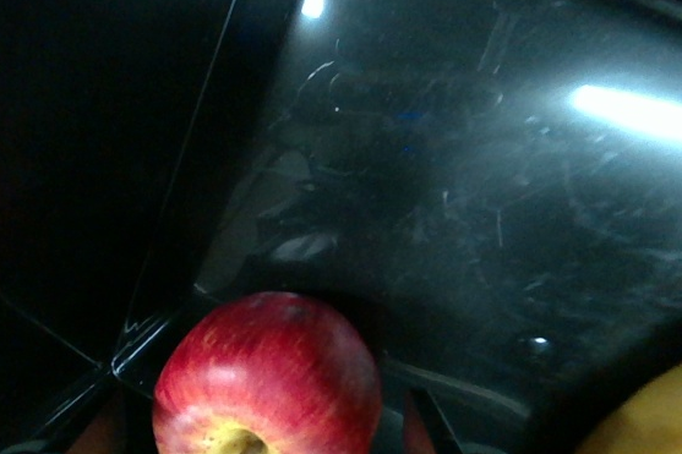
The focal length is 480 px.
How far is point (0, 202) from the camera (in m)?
0.11
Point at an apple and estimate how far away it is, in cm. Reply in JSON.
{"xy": [267, 413], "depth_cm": 12.4}
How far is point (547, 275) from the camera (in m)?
0.16
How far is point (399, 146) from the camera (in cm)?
15.9
